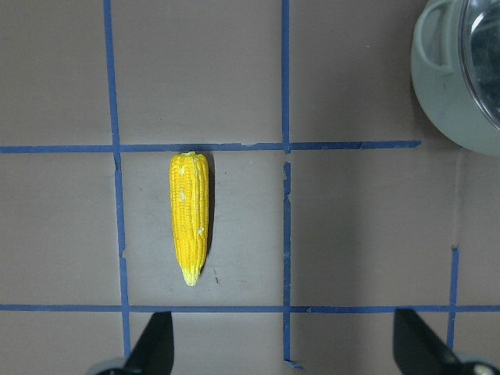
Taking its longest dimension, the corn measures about 184 millimeters.
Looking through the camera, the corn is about 462 millimeters away.
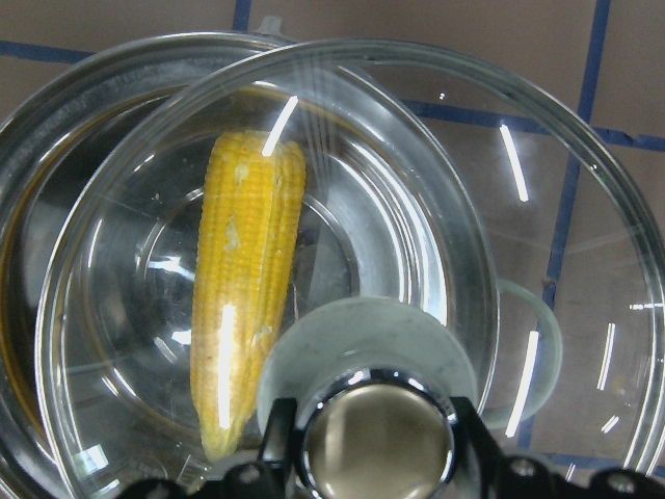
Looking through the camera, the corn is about 235 millimeters away.
